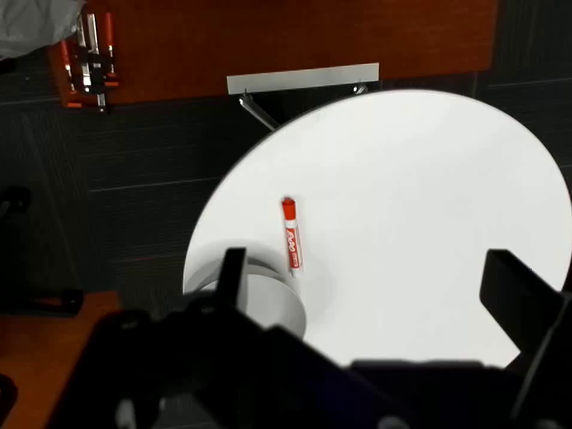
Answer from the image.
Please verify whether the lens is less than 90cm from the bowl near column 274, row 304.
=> yes
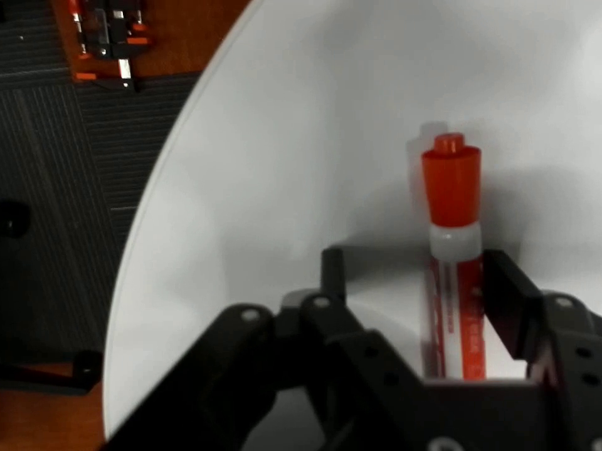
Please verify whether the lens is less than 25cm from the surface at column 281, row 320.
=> yes
